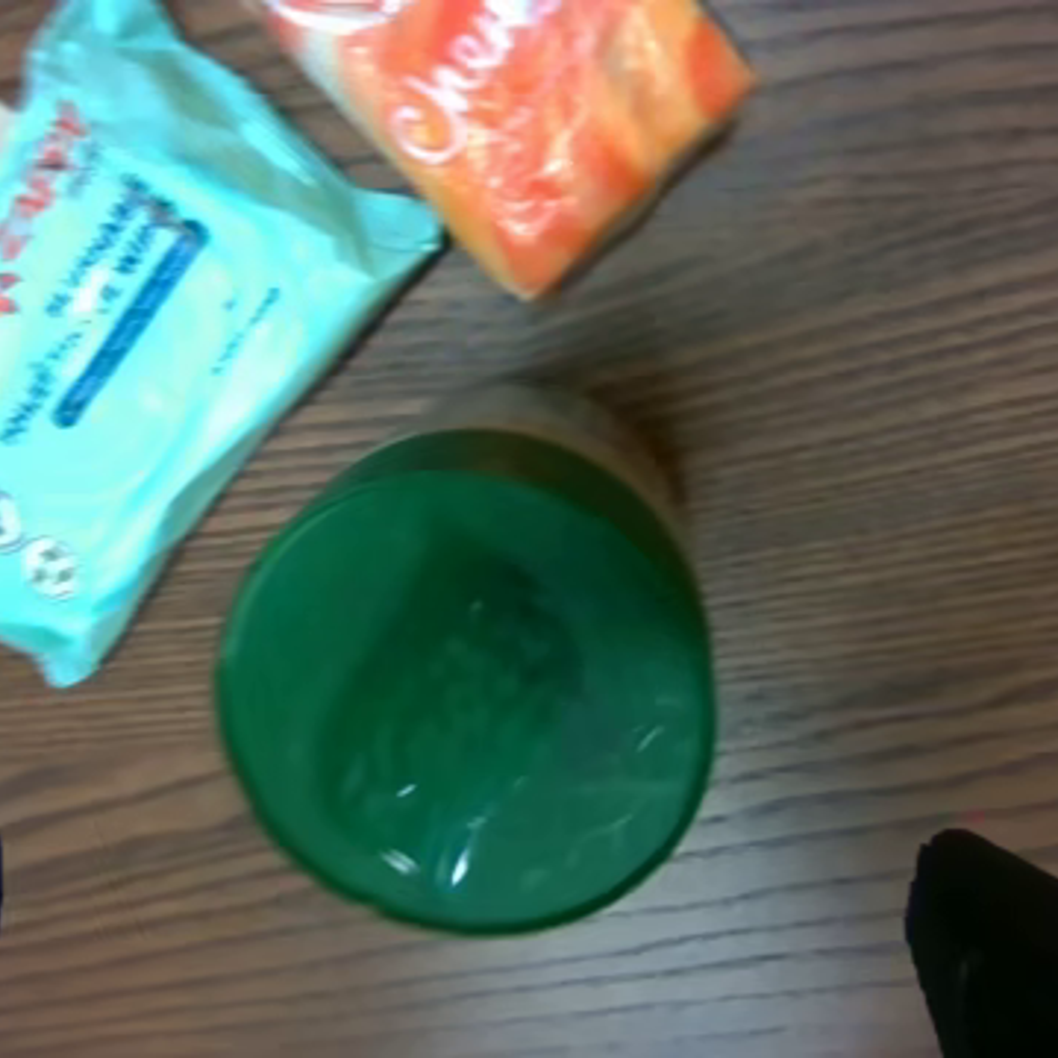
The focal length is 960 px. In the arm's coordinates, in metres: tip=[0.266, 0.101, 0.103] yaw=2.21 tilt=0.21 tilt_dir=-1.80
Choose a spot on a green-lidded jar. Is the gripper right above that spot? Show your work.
Green-lidded jar: at (471, 680)
Spot straight below the gripper: (490, 736)
Error right in the picture ≈ -0.002 m
Error up in the picture ≈ 0.007 m
Picture right, in the arm's axes = (cos(yaw), sin(yaw)) = (cos(2.21), sin(2.21)) = (-0.597, 0.803)
Picture up, in the arm's axes = (-sin(yaw), cos(yaw)) = (-0.803, -0.597)
Move = error right × picture right + error up × picture up = -0.002 × (-0.597, 0.803) + 0.007 × (-0.803, -0.597) = (-0.004, -0.006) m
Goal = tip + move = (0.266, 0.101) + (-0.004, -0.006) = (0.262, 0.095) m
Distance to move = √((-0.004)² + (-0.006)²) = 0.007 m
Lined up (within 0.02 m)? 0.007 < 0.02, so yes
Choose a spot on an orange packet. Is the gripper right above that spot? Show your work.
Orange packet: at (536, 104)
Spot straight below the gripper: (490, 736)
Error right in the picture ≈ 0.000 m
Error up in the picture ≈ 0.084 m
Picture right, in the arm's axes = (cos(yaw), sin(yaw)) = (cos(2.21), sin(2.21)) = (-0.597, 0.803)
Picture up, in the arm's axes = (-sin(yaw), cos(yaw)) = (-0.803, -0.597)
Move = error right × picture right + error up × picture up = 0.000 × (-0.597, 0.803) + 0.084 × (-0.803, -0.597) = (-0.067, -0.050) m
Goal = tip + move = (0.266, 0.101) + (-0.067, -0.050) = (0.199, 0.051) m
Distance to move = √((-0.067)² + (-0.050)²) = 0.084 m
Lined up (within 0.02 m)? 0.084 ≥ 0.02, so no
